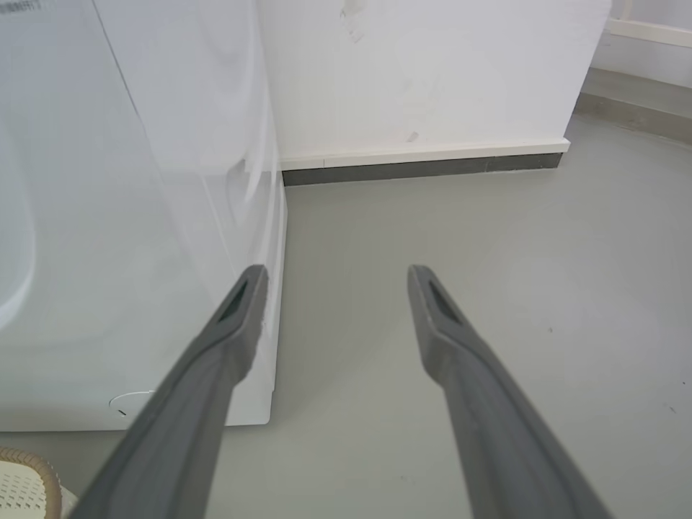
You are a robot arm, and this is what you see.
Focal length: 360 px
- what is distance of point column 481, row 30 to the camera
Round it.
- 67cm
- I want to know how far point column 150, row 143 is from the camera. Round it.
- 18cm
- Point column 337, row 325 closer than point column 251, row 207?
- No
